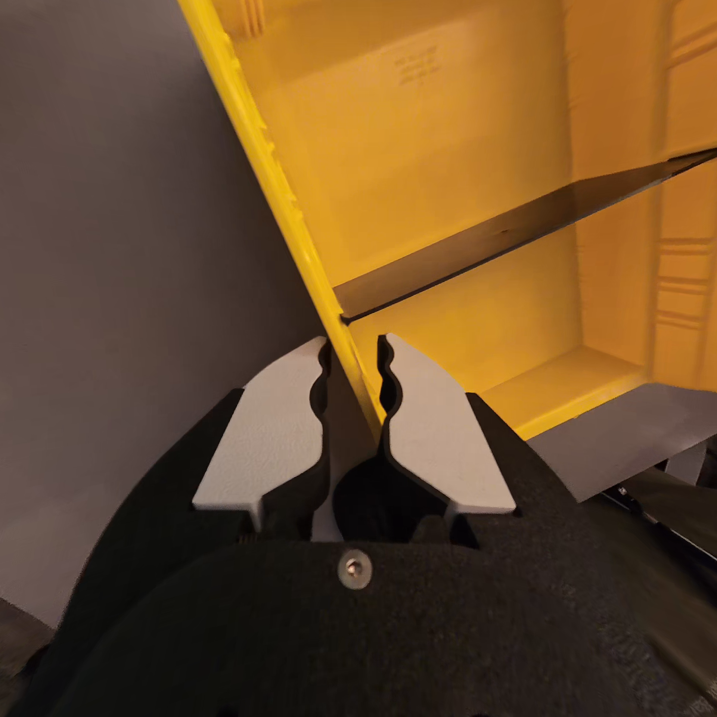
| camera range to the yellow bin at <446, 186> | 19.4 cm |
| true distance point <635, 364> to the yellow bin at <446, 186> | 19.2 cm |
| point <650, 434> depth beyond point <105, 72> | 18.6 cm |
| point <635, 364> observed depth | 22.5 cm |
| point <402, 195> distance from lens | 19.0 cm |
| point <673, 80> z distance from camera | 14.6 cm |
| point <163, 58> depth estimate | 14.5 cm |
